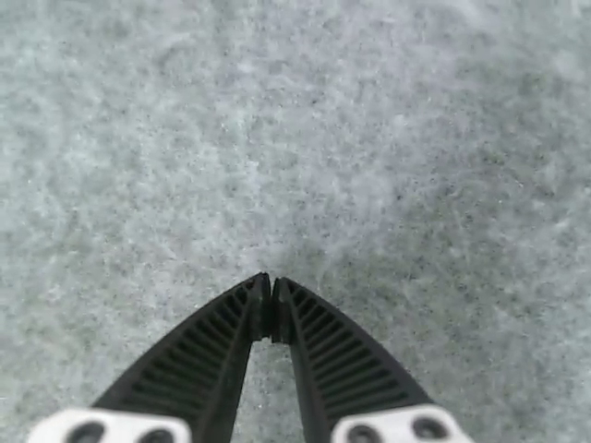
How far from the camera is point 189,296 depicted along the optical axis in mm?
167

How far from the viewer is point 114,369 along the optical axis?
0.167 metres

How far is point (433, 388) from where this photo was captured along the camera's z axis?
160mm

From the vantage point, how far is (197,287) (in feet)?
0.549

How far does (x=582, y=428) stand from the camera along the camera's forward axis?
0.158 m

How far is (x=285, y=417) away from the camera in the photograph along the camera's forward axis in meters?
0.163
